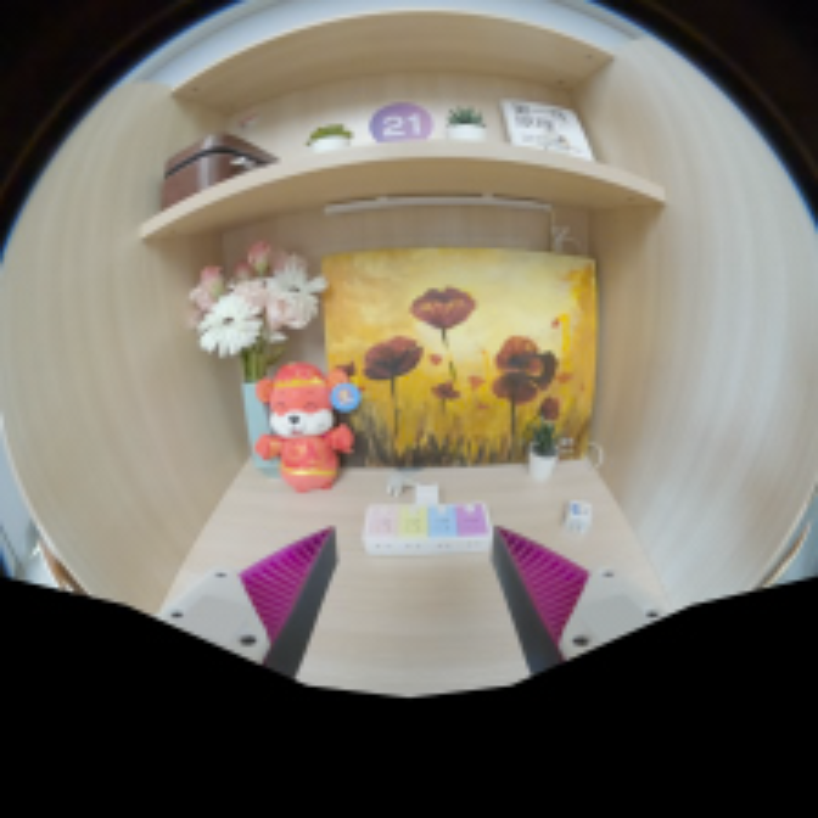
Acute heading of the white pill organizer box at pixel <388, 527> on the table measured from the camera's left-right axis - 1°
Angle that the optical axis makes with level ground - 27°
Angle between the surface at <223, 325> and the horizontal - 36°
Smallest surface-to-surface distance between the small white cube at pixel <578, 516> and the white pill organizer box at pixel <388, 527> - 0.131 m
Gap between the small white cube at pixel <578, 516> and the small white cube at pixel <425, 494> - 0.209 m
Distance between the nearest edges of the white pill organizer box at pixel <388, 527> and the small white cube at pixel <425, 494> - 0.021 m
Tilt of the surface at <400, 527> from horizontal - 1°
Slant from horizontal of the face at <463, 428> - 78°
